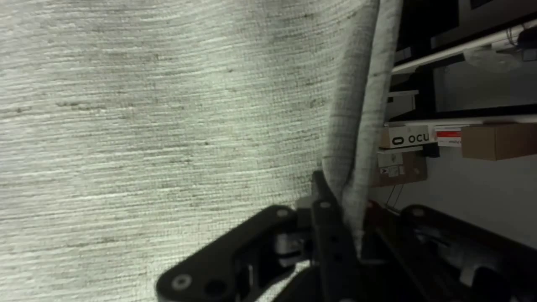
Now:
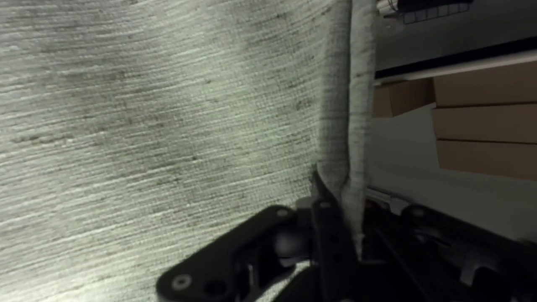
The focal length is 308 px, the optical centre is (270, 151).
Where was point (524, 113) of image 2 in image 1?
out of view
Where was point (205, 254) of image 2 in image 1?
on the gripper
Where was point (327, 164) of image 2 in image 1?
moved
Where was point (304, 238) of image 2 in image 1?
on the gripper
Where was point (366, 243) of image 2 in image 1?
on the gripper
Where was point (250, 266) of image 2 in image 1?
on the gripper
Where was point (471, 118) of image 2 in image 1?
out of view
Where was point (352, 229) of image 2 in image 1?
on the gripper
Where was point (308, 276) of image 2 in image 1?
on the gripper
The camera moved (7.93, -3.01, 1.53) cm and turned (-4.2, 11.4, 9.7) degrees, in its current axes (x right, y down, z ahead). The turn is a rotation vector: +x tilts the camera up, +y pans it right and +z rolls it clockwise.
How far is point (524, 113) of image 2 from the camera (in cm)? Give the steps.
Match in image 1: out of view, so can't triangulate
Depth by eye ~ 88.5 cm
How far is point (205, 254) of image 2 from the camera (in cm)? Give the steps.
Match in image 1: it moves with the camera, so can't triangulate
Depth by eye ~ 9.8 cm
